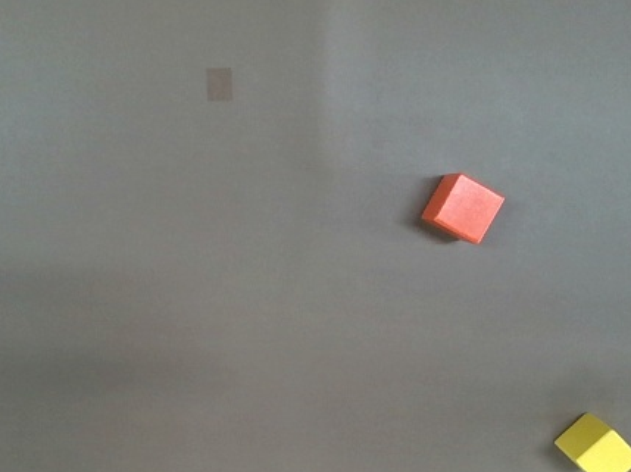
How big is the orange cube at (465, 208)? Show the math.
Actual size ≈ 5.6 cm
Opposite edges: (435, 192), (489, 222)
Size in the image = √((489 − 435)² + (222 − 192)²) = 62 px
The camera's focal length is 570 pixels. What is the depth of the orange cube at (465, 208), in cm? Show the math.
Distance from the camera = focal length × actual size ÷ size in the image = 570 × 5.6 ÷ 62 = 51.5 cm
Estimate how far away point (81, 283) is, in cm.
57.2
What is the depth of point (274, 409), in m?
0.604
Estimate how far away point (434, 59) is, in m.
0.536
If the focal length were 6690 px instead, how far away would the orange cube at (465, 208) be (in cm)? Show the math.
Distance from the camera = focal length × actual size ÷ size in the image = 6690 × 5.6 ÷ 62 = 604.3 cm
